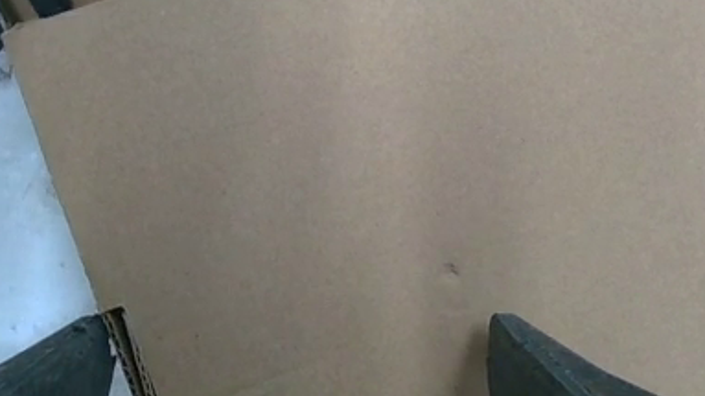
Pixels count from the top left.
<question>What's the forward offset of the cardboard seen at (x=586, y=91) from the fingertips along the tool axis in mm? No need to be exact. Format: JSON</question>
<answer>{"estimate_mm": 43}</answer>
<question>hand lined up w/ the cardboard seen at (x=586, y=91) to within 33 millimeters? Format: JSON</question>
<answer>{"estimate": false}</answer>
